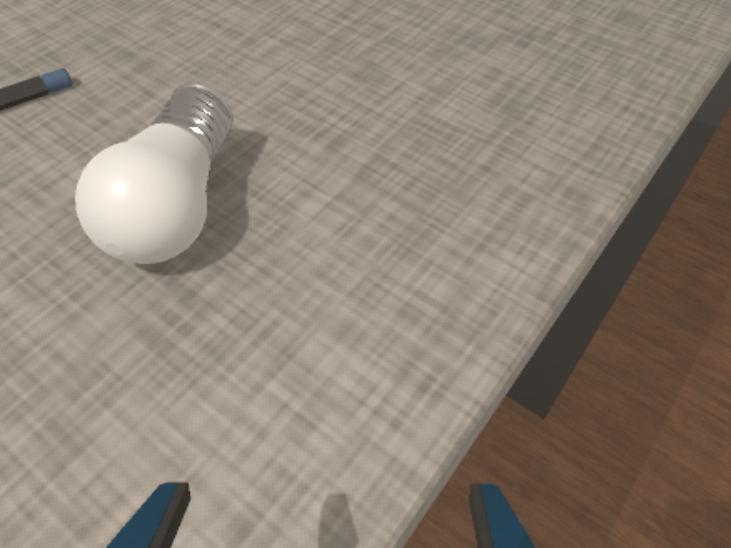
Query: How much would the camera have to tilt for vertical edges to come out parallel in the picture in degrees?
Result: 54
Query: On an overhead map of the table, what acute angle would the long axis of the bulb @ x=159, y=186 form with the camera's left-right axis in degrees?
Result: 76
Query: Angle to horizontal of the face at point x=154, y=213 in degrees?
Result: 58
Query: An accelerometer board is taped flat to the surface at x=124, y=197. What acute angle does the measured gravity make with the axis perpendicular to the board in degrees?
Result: 39
